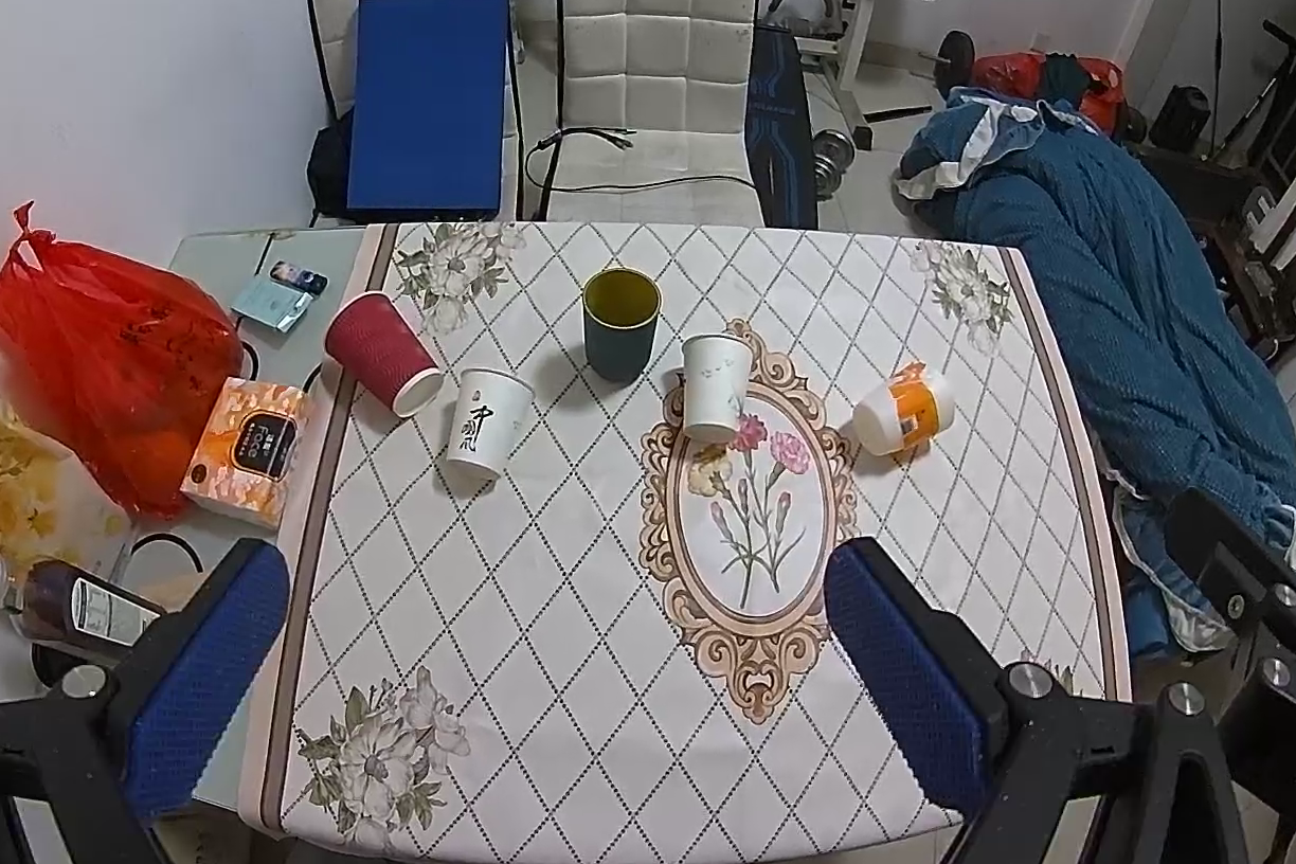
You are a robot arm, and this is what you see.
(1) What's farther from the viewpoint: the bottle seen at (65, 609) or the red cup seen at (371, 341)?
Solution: the red cup
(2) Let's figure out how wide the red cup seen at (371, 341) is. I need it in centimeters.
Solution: ~7.1 centimeters
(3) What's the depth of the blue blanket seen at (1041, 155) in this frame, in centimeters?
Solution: ~135.5 centimeters
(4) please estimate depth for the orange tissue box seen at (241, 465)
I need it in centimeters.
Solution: ~56.3 centimeters
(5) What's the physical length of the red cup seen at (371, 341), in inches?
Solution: ~5.0 inches
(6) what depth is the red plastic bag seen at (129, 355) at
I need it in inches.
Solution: ~20.9 inches
